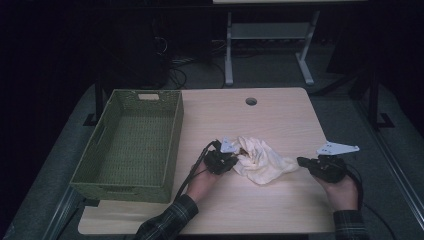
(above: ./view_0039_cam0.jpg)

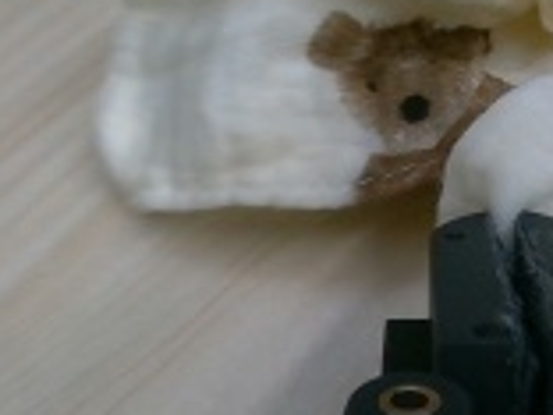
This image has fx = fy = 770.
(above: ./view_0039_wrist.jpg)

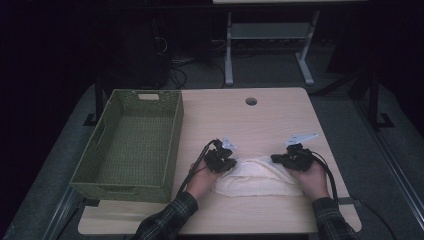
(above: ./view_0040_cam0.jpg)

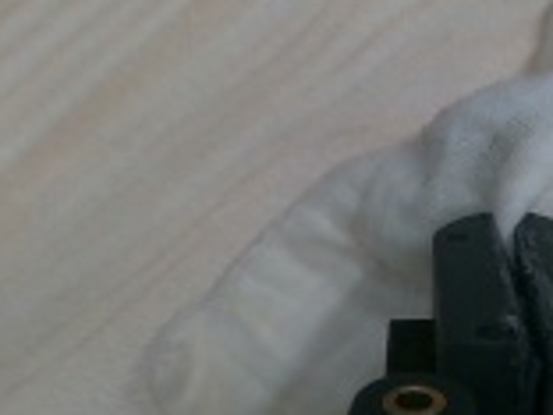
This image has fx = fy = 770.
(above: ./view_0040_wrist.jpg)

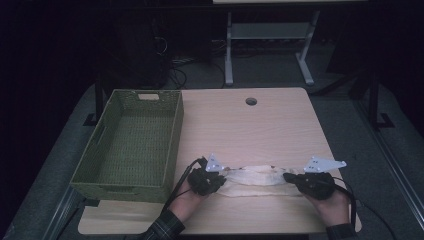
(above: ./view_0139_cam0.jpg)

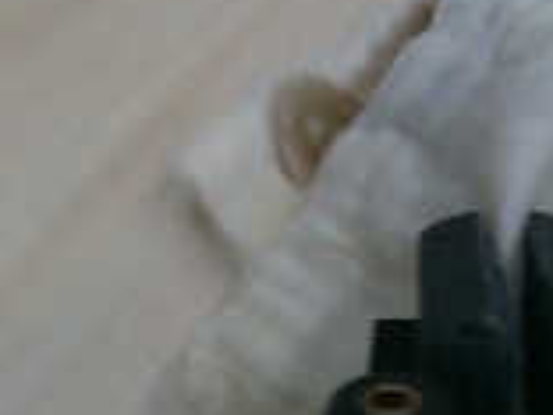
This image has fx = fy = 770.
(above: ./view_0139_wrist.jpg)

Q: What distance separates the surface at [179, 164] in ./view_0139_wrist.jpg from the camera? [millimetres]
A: 147 millimetres
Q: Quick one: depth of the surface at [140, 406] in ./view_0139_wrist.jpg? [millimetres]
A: 139 millimetres
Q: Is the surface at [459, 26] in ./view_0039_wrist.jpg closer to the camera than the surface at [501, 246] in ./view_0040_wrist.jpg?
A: nope
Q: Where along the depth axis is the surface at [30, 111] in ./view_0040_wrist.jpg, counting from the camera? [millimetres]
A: 140 millimetres
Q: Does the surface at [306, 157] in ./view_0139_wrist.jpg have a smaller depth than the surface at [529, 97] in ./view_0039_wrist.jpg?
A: nope
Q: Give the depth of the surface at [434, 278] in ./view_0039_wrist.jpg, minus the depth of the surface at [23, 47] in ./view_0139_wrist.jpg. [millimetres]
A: -92 millimetres
